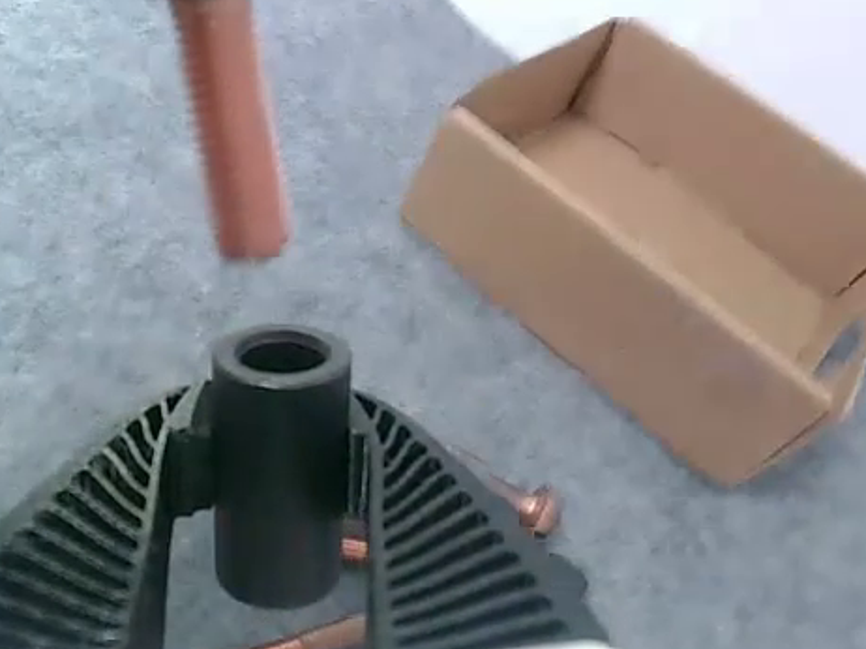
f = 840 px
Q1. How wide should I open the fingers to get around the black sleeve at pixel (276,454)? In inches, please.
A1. ~0.8 inches

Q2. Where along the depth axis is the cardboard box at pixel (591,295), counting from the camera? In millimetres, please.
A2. ~348 millimetres

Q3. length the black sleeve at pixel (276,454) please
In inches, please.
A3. ~1.7 inches

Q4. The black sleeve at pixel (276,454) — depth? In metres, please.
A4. ~0.116 metres

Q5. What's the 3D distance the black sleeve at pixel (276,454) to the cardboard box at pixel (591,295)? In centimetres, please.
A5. ~25.9 centimetres

